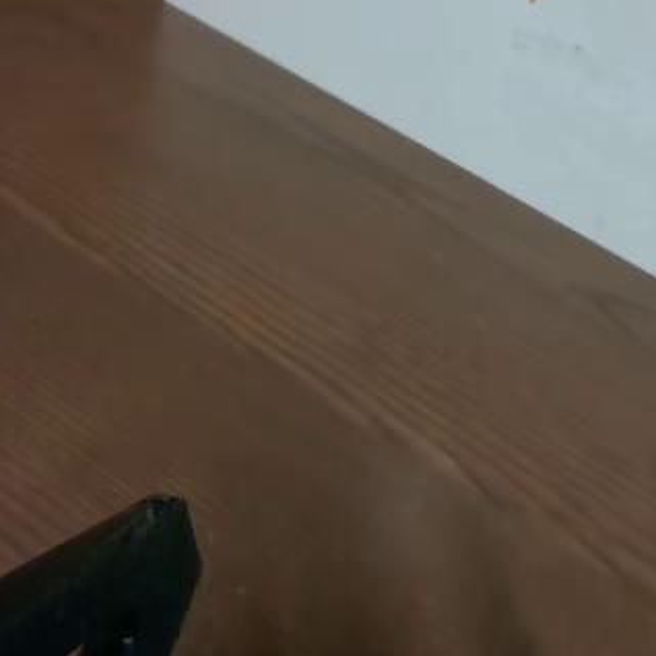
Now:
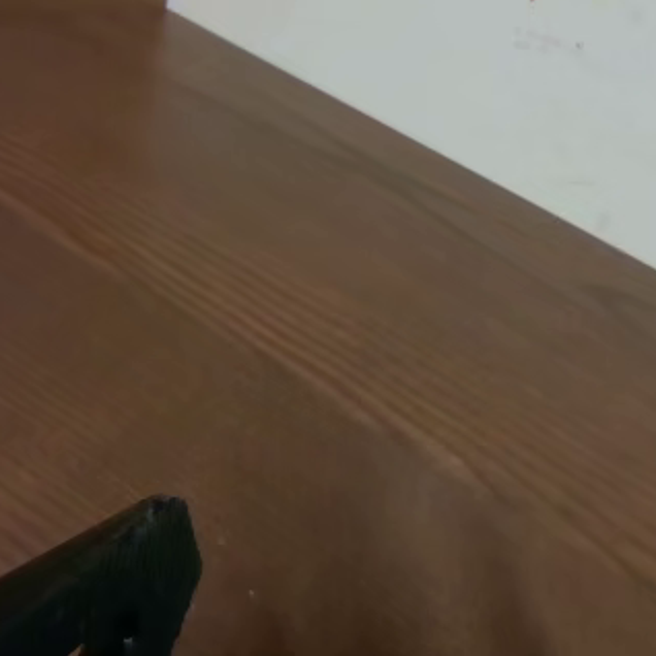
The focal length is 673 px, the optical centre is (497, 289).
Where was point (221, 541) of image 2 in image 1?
[212, 538]
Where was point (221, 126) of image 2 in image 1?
[219, 122]
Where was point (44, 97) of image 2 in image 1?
[40, 89]
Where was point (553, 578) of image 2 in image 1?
[544, 581]
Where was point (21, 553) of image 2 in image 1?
[9, 548]
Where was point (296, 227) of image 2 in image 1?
[292, 225]
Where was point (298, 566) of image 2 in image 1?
[288, 564]
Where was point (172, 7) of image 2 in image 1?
[170, 0]
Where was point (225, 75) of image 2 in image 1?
[224, 70]
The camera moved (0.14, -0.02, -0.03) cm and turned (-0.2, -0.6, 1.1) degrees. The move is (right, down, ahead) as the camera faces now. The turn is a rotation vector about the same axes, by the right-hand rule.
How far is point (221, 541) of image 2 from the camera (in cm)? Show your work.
In image 1: (212, 538)
Lens distortion: small
Without the rotation = (212, 538) rotated by (0.2, 0.6, -1.1) degrees = (225, 540)
Parallax in x = 225 - 221 = 4 px, too small to triangulate
Depth ≈ 24.6 cm
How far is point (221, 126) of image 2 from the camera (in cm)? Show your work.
In image 1: (219, 122)
Lens distortion: small
Without the rotation = (219, 122) rotated by (0.2, 0.6, -1.1) degrees = (224, 126)
Parallax in x = 224 - 221 = 3 px, too small to triangulate
Depth ≈ 50.8 cm
